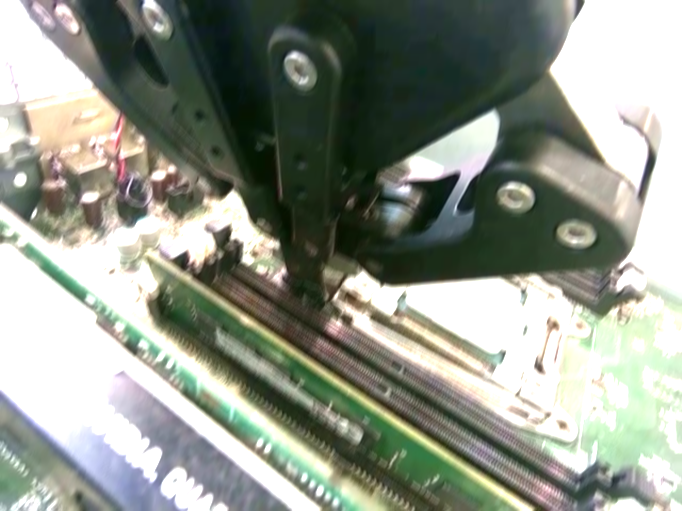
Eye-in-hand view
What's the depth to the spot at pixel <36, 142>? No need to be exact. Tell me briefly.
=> I'd estimate 150 mm.
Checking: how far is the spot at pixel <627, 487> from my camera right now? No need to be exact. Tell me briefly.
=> It's about 109 mm away.
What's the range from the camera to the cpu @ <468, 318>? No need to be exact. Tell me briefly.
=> Looks like 158 mm.
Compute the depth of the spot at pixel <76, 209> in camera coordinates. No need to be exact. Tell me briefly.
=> It's about 166 mm away.
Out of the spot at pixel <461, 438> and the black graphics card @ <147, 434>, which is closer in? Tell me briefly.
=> The black graphics card @ <147, 434>, I think.
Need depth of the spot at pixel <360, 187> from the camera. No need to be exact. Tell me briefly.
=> That's 106 mm.
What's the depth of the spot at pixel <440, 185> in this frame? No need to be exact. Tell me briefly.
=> It's 104 mm away.
